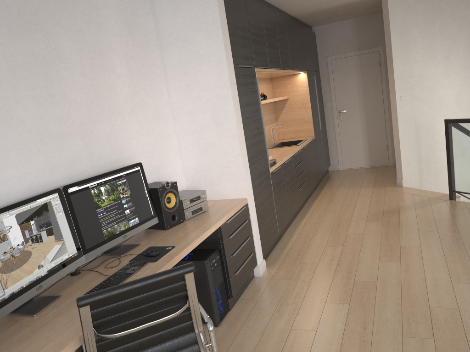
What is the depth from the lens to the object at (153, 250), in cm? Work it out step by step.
Opposite edges: (131, 260), (174, 246)
Real span across the view ≈ 28.3 cm
Span in pixels = √((174 - 131)² + (260 - 246)²) = 45 px
Focal length ≈ 410 px
Depth = focal length · real span / span in pixels = 410 · 28.3 / 45 = 257.8 cm
